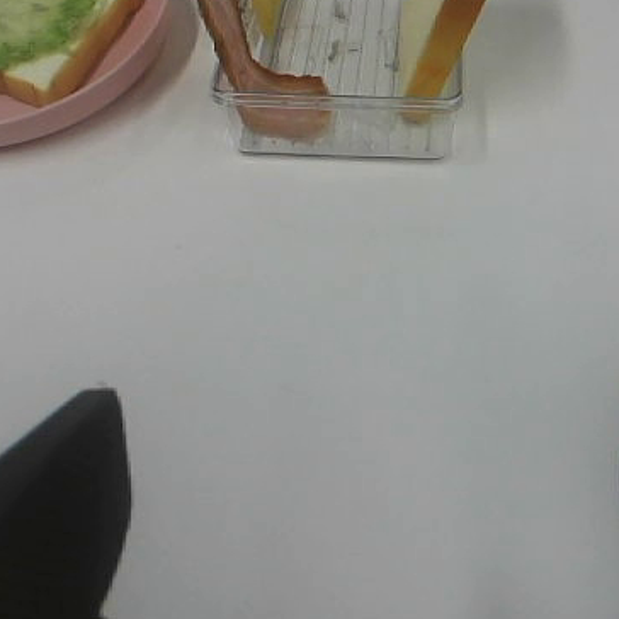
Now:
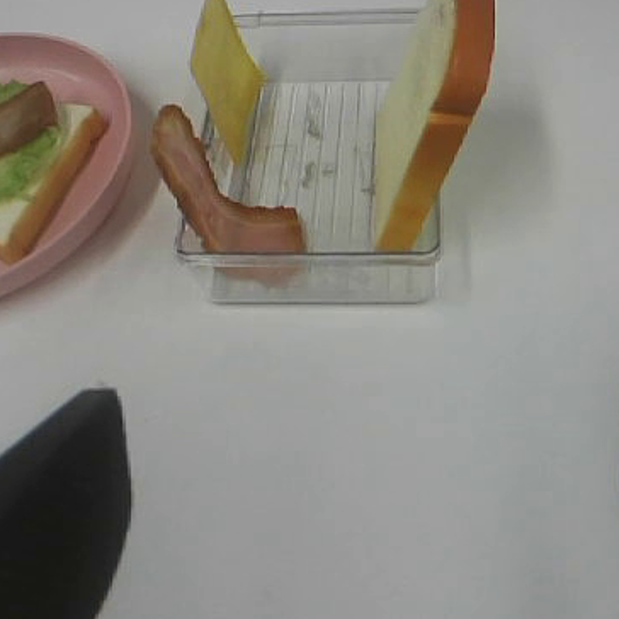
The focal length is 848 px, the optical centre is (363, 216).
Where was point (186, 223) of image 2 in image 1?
[221, 70]
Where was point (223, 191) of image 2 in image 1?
[254, 56]
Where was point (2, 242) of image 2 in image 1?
[43, 88]
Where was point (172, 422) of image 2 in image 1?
[199, 251]
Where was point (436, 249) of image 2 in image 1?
[458, 96]
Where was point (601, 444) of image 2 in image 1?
[605, 283]
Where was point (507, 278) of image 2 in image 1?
[522, 144]
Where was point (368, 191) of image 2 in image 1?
[391, 67]
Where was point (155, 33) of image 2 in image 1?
out of view
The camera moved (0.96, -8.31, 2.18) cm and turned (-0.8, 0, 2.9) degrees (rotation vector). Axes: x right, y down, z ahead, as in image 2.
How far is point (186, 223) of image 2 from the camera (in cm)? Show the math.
Same point in image 1: (221, 70)
Lens distortion: small
With the camera's turn undone = (221, 70) rotated by (0.8, 0, -2.9) degrees = (213, 65)
Shift in y = 65 − 223 = -158 px
Pixels from centre = 65 − 216 = -151 px
Depth = (focal length × move down − pixels from centre × move ahead) ÷ shift = (848 × (-8.31) − (-151) × 2.18) ÷ (-158) = (-7046.88 − (-329.18)) ÷ (-158) = -6717.7 ÷ (-158) = 42.5 cm
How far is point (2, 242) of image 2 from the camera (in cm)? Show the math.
Same point in image 1: (43, 88)
Lens distortion: small
With the camera's turn undone = (43, 88) rotated by (0.8, 0, -2.9) degrees = (36, 92)
Shift in y = 92 − 242 = -150 px
Pixels from centre = 92 − 216 = -124 px
Depth = (focal length × move down − pixels from centre × move ahead) ÷ shift = (848 × (-8.31) − (-124) × 2.18) ÷ (-150) = (-7046.88 − (-270.32)) ÷ (-150) = -6776.56 ÷ (-150) = 45.2 cm
